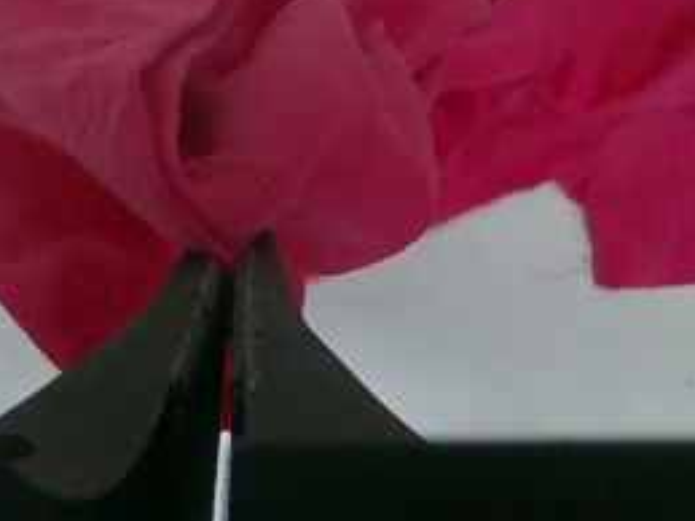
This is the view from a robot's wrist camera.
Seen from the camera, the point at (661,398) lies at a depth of 56 centimetres.
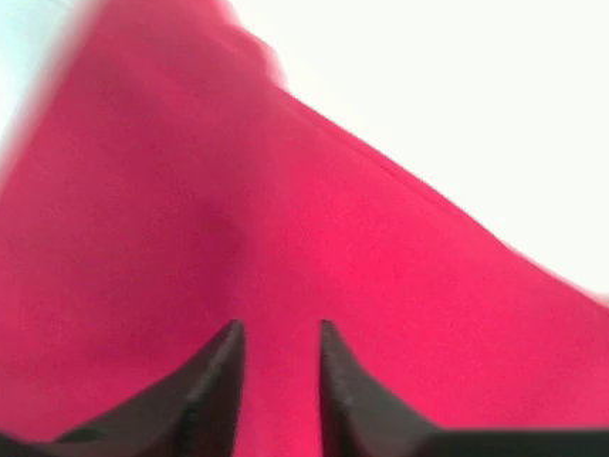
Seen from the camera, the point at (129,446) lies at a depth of 7 centimetres.
